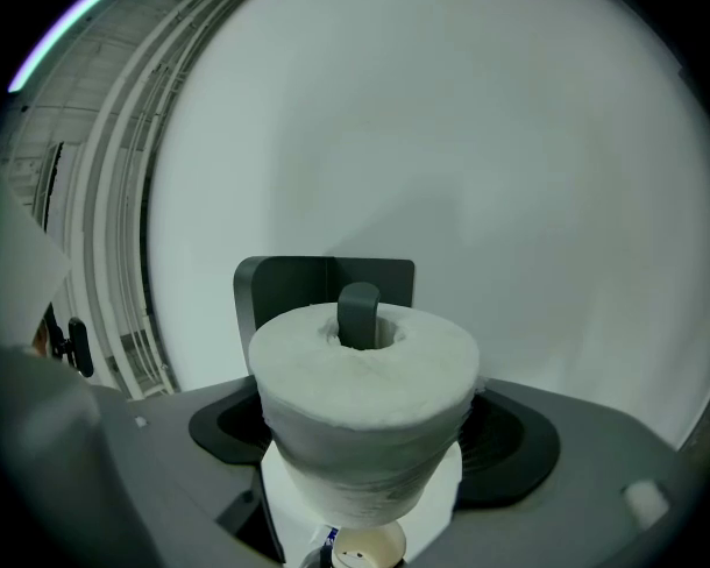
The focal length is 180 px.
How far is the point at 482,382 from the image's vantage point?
70 mm

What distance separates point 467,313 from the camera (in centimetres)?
11.6

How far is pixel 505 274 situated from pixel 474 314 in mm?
38

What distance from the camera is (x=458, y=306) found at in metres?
0.12

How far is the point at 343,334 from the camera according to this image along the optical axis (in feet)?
0.31

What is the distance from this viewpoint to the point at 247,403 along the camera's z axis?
64mm

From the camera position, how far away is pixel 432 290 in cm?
12.0

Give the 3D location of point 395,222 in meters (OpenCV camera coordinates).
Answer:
(0.028, -0.043, 0.118)

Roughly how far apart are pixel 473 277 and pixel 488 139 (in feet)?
0.33

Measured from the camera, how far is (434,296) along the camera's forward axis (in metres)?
0.12

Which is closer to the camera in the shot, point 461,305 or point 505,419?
point 505,419

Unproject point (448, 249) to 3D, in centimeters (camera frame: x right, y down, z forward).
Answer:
(6.4, -2.4, 11.1)

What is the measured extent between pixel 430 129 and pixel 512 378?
0.704 feet

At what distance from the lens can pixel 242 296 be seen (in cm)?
9.5

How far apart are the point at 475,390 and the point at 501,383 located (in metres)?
0.02
